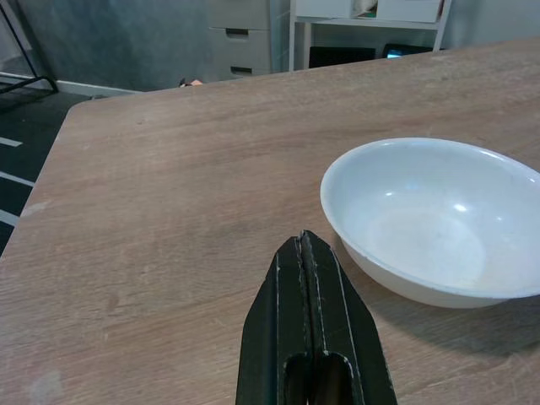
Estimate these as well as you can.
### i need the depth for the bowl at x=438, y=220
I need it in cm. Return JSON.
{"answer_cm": 25.3}

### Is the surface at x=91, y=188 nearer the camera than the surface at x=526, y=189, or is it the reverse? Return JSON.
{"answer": "surface at x=526, y=189"}

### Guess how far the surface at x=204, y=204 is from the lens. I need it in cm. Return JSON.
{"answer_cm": 29.0}

